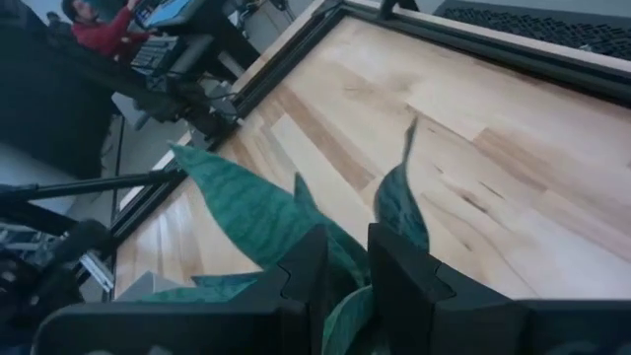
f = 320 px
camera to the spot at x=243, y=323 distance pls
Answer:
I'd estimate 3.6 centimetres.
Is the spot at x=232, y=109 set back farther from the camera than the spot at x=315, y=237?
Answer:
Yes
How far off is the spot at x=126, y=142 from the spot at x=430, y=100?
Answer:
approx 440.4 centimetres
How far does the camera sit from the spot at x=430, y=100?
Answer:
I'd say 41.5 centimetres.
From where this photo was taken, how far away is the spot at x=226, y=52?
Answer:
I'd say 105.3 centimetres.
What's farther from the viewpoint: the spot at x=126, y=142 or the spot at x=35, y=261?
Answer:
It would be the spot at x=126, y=142.
